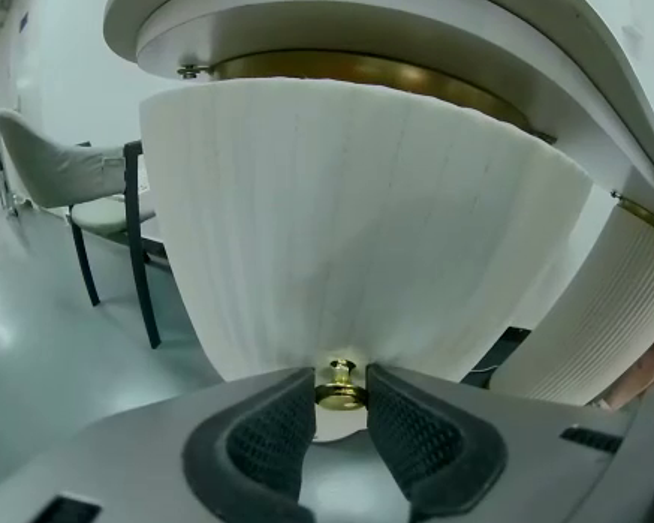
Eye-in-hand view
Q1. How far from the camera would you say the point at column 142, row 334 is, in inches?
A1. 28.6 inches

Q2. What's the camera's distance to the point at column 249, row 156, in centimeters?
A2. 7.6 centimeters

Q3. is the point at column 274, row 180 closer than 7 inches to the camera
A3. Yes

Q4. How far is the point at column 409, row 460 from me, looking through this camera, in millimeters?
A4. 71 millimeters

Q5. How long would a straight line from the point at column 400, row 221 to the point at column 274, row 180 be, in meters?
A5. 0.049 meters

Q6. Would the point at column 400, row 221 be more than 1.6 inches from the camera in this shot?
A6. Yes

